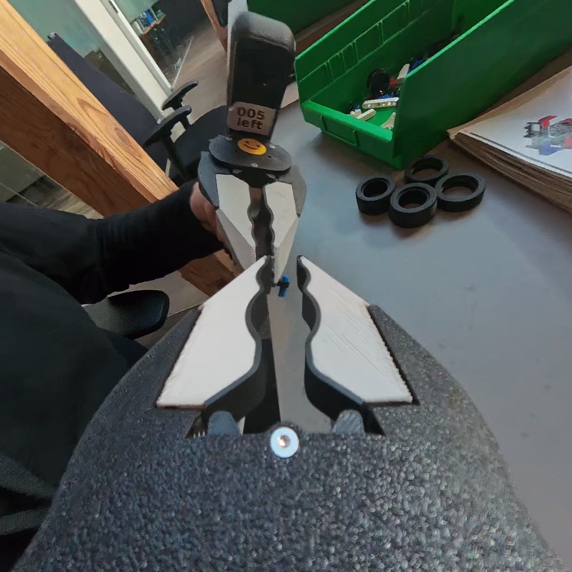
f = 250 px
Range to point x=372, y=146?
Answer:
roughly 30cm
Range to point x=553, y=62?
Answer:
roughly 29cm
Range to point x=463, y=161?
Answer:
roughly 27cm
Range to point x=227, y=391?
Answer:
roughly 7cm
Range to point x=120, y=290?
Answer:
roughly 40cm
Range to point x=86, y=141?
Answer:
roughly 59cm
